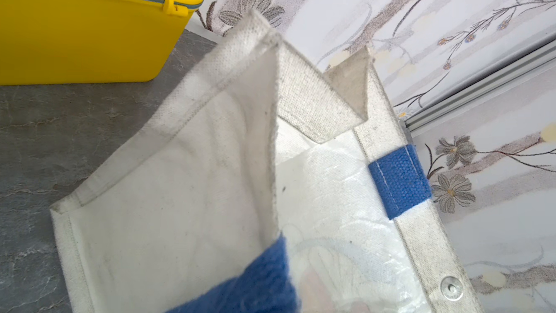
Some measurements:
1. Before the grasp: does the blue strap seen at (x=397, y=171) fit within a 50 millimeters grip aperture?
Yes
